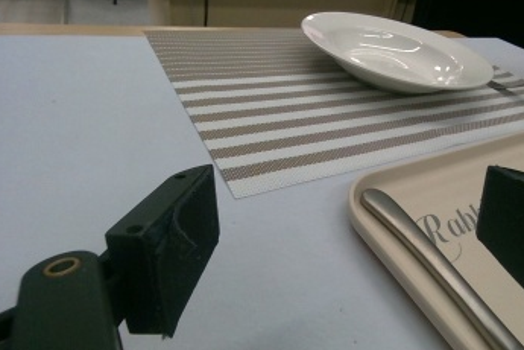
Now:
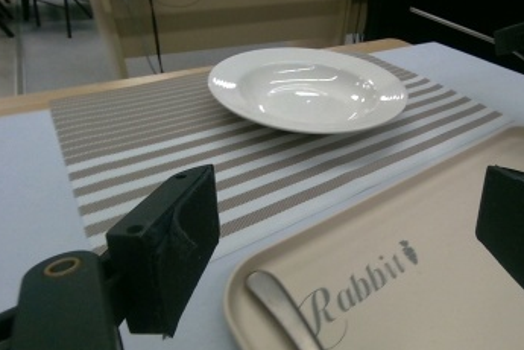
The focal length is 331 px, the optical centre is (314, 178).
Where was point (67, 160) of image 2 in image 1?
[171, 78]
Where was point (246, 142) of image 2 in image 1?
[337, 89]
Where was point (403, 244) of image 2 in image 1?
hidden
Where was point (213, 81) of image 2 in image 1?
[308, 29]
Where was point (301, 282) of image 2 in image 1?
[412, 206]
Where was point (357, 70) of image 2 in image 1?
[439, 46]
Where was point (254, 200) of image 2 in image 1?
[352, 136]
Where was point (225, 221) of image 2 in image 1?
[328, 148]
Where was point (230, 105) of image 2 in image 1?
[328, 49]
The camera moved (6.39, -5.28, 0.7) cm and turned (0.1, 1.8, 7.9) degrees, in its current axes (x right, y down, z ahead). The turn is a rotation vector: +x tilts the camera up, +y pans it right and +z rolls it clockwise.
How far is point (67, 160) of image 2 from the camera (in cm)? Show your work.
In image 1: (171, 78)
Lens distortion: small
Corrected for the turn = (171, 78) rotated by (-0.1, -1.8, -7.9) degrees = (146, 99)
Disparity in x = 146 - 67 = 79 px
Pixels from centre = 146 - 314 = -168 px
Depth = (focal length * move right - pixels from centre * move ahead) / disparity = (331 * 6.39 - (-168) * 0.7) / 79 = (2115.09 - (-117.6)) / 79 = 2232.69 / 79 = 28.3 cm
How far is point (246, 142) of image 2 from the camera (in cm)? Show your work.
In image 1: (337, 89)
Lens distortion: small
Corrected for the turn = (337, 89) rotated by (-0.1, -1.8, -7.9) degrees = (314, 88)
Disparity in x = 314 - 246 = 68 px
Pixels from centre = 314 - 314 = 0 px
Depth = (focal length * move right - pixels from centre * move ahead) / disparity = (331 * 6.39 - 0 * 0.7) / 68 = (2115.09 - 0) / 68 = 2115.09 / 68 = 31.1 cm
